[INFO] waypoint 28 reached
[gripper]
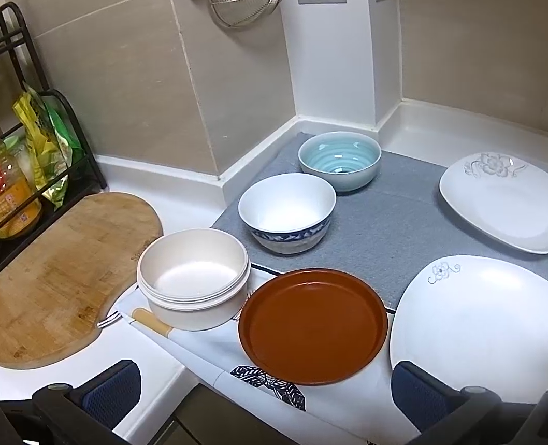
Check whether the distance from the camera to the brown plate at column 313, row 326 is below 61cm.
yes

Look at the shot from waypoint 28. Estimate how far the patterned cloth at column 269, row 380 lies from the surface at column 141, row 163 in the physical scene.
about 44.3cm

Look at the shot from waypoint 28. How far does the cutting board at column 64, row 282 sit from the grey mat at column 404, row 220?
about 47.9cm

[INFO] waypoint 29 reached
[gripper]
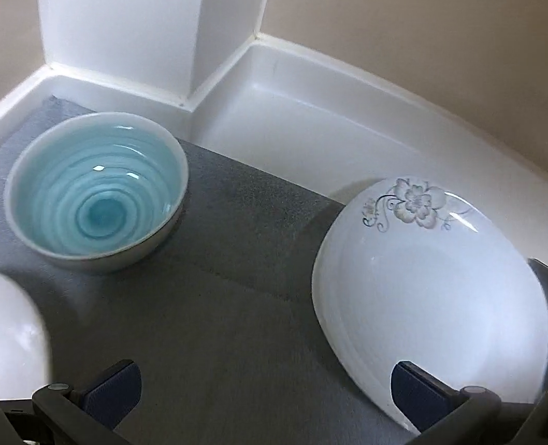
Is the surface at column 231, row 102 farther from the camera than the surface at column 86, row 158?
yes

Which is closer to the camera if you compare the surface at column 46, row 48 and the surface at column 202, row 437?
the surface at column 202, row 437

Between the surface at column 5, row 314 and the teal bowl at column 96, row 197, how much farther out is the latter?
about 10.5cm

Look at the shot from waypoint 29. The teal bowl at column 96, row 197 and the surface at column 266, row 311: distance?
about 15.6cm

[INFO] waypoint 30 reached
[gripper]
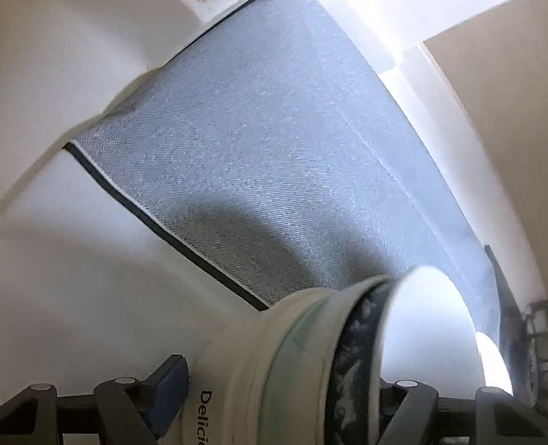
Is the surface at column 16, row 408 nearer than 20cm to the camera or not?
yes

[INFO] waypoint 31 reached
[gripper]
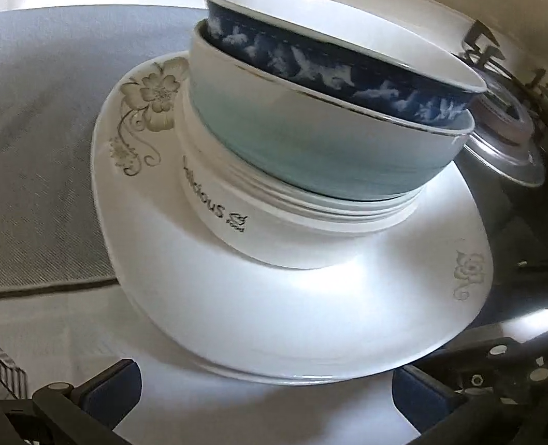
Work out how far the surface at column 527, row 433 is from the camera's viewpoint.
about 6.0cm

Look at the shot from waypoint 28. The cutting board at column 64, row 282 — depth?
about 49.1cm

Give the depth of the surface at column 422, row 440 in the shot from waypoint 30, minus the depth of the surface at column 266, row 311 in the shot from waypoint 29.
-19.2cm

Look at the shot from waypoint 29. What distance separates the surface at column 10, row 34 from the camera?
about 22.7cm

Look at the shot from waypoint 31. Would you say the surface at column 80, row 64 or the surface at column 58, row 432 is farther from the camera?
the surface at column 80, row 64

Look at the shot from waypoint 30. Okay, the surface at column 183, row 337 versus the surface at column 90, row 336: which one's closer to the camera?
the surface at column 90, row 336

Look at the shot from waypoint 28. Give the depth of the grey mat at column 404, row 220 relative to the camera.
about 49.5cm

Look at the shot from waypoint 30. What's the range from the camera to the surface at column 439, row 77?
about 49.4cm

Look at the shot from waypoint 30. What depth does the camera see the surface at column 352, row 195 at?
about 28.0cm

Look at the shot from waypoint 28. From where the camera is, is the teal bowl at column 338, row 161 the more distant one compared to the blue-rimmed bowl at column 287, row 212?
yes

